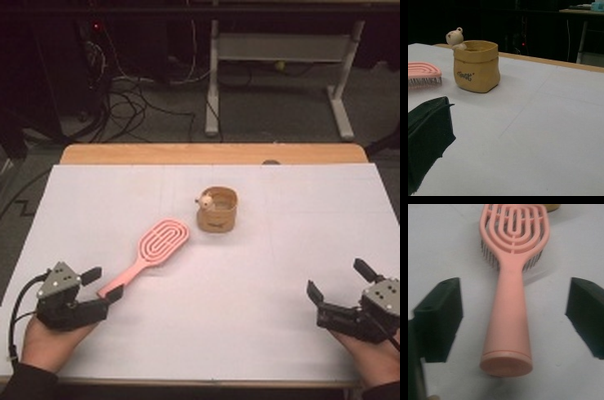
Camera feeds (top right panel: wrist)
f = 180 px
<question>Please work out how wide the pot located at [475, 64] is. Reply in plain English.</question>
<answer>I'd say 76 millimeters.</answer>
